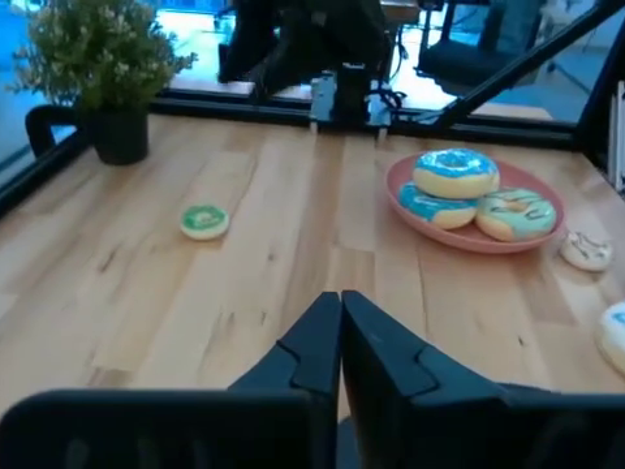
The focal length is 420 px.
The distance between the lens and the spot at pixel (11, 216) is 46.3 centimetres.
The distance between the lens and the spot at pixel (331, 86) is 76.3 centimetres.
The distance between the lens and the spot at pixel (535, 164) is 63.7 centimetres.
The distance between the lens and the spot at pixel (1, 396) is 29.3 centimetres.
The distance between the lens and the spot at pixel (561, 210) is 48.5 centimetres.
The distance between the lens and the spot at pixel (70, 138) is 59.1 centimetres.
